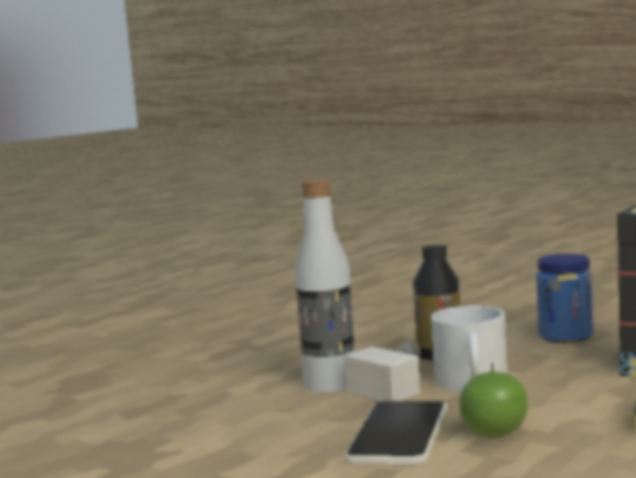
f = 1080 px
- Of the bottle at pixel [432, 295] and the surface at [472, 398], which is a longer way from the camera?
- the bottle at pixel [432, 295]
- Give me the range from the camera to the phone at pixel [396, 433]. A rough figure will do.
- approximately 102 cm
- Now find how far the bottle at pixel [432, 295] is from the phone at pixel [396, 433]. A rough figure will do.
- approximately 28 cm
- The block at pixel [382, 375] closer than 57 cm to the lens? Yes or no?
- no
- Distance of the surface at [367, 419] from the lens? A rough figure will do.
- approximately 107 cm
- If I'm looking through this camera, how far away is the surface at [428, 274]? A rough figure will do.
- approximately 127 cm
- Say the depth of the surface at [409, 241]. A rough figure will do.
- approximately 210 cm
